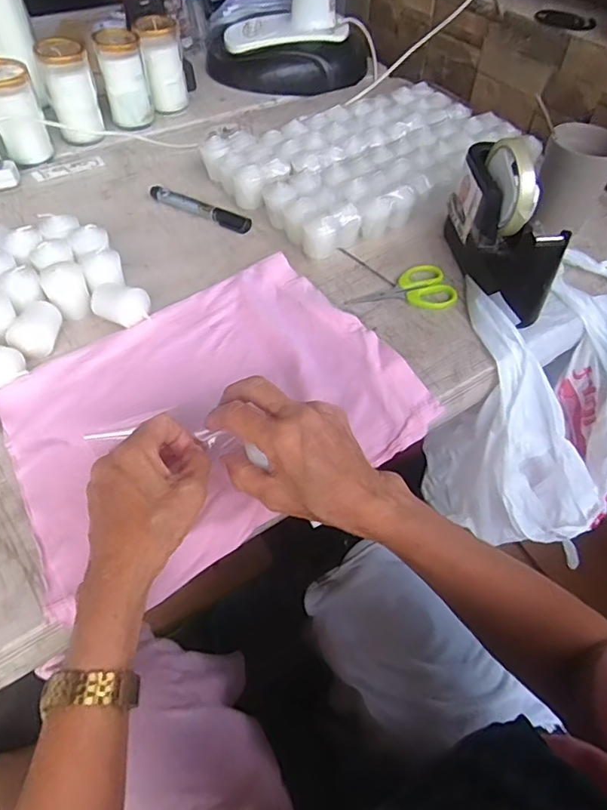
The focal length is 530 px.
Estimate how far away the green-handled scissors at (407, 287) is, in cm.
55.1
